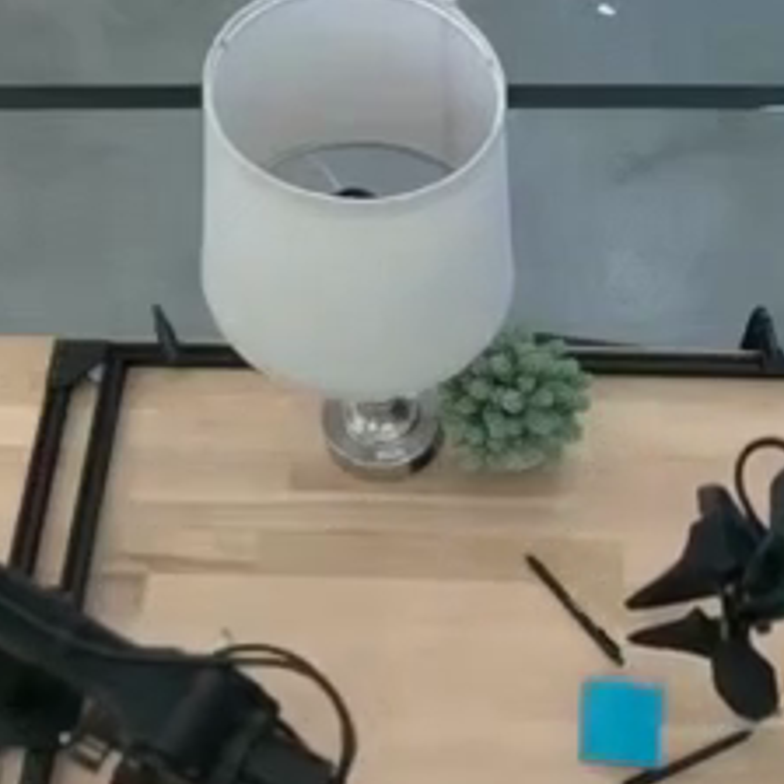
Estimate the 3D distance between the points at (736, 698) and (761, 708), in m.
0.03
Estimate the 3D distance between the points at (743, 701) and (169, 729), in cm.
39.6
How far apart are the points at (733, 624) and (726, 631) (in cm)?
0.7
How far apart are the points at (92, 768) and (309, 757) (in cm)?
19.0
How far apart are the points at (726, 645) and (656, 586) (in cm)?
10.1
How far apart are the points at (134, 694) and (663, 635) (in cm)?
39.0
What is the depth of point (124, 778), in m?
0.86
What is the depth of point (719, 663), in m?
0.80
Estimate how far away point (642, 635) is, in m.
0.87
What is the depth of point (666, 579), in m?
0.88
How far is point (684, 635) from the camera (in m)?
0.84
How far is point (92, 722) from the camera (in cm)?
85.9
